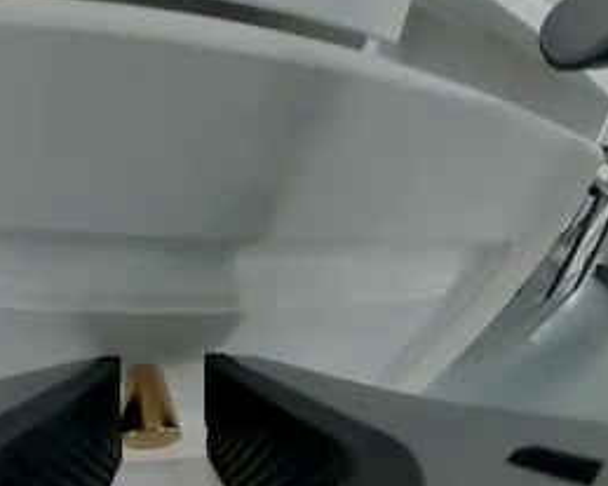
Operator: How far off is the spot at pixel (x=41, y=383) from whoever took this picture (inches)?
Robot: I'd say 2.6 inches.
Operator: Camera distance of the spot at pixel (x=172, y=379) (inches)?
Robot: It's 4.5 inches away.
Operator: How far from the camera would you say the spot at pixel (x=275, y=243) is (inches)?
Robot: The camera is 4.1 inches from the spot at pixel (x=275, y=243).
Operator: Compare the depth of the spot at pixel (x=113, y=149) and the spot at pixel (x=423, y=120); which is closer to the camera?
Robot: The spot at pixel (x=113, y=149).
Operator: The spot at pixel (x=367, y=247) nearer to the lens than the spot at pixel (x=259, y=210)?
Robot: no
Operator: Kindly provide the distance between the spot at pixel (x=423, y=120) and the spot at pixel (x=41, y=383). I need it in inches.
Robot: I get 4.9 inches.
